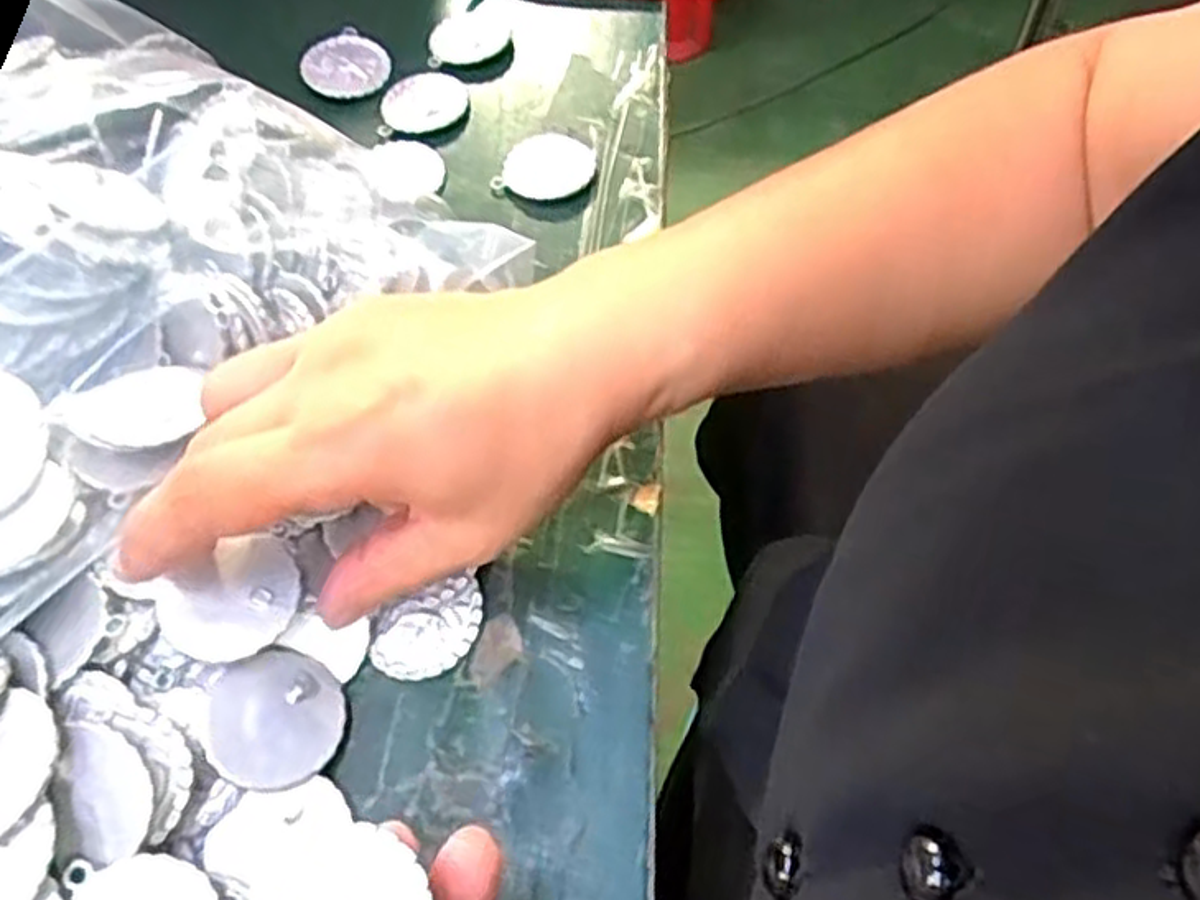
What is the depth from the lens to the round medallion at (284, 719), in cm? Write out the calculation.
Edge pixels: (275, 647), (275, 792)
Real size across the view ≈ 4.1 cm
Size in pixels = 792 - 647 = 145 px
Focal length ≈ 970 px
Depth = focal length × real size / size in pixels = 970 × 4.1 / 145 = 27.4 cm
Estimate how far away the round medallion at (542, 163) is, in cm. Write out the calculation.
Edge pixels: (502, 167), (597, 167)
Real size across the view ≈ 4.0 cm
Size in pixels = 597 - 502 = 95 px
Depth = focal length × real size / size in pixels = 970 × 4.0 / 95 = 40.8 cm
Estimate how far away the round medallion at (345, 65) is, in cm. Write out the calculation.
Edge pixels: (299, 65), (391, 65)
Real size across the view ≈ 4.1 cm
Size in pixels = 391 - 299 = 92 px
Depth = focal length × real size / size in pixels = 970 × 4.1 / 92 = 43.2 cm
